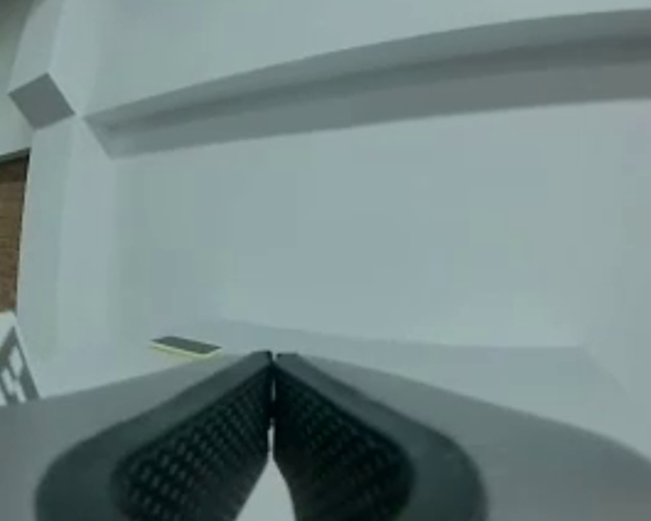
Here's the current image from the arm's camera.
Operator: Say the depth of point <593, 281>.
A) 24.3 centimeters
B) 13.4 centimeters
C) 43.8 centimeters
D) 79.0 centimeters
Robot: D)
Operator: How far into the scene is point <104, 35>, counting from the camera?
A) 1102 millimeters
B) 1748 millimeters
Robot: A)
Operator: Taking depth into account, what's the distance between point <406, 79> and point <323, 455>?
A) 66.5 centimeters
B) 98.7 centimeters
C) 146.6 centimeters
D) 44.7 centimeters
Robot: B)
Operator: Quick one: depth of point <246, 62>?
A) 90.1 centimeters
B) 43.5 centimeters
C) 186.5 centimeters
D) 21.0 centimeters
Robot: A)
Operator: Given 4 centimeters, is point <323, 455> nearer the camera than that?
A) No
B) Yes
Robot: A)
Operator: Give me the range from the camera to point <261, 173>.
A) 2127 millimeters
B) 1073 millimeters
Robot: B)
